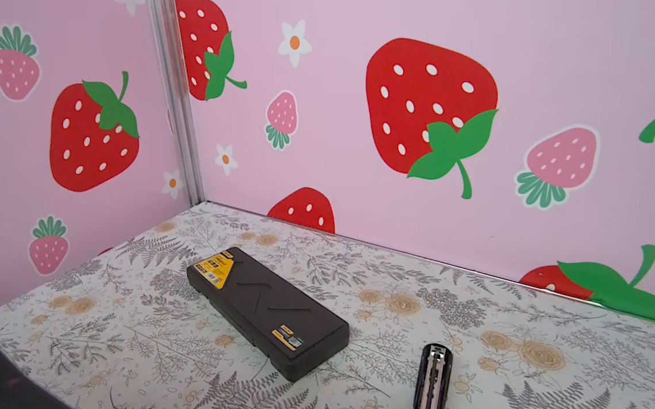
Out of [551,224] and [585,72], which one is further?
[551,224]

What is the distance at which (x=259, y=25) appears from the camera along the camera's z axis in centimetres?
66.4

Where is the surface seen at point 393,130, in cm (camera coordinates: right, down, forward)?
(9.0, -9.9, 60.5)

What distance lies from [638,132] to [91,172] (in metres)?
0.77

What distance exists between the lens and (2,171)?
53.0cm

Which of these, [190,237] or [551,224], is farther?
[190,237]

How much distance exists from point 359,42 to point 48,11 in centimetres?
48.0

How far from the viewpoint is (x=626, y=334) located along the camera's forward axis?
45.8 centimetres

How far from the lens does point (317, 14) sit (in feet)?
2.00

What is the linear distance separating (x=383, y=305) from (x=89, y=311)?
0.40 meters

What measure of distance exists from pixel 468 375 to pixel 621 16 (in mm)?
365

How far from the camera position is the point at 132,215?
0.74 m

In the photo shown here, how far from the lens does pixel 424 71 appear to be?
56.0 cm

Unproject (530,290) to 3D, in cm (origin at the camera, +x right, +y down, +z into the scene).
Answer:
(24.9, 10.5, 52.9)

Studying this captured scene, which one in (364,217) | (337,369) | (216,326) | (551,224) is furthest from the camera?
(364,217)

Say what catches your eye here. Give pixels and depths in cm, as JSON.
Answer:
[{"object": "black case", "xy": [266, 315], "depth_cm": 43.9}]

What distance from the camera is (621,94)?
0.47 m

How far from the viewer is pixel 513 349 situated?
436 millimetres
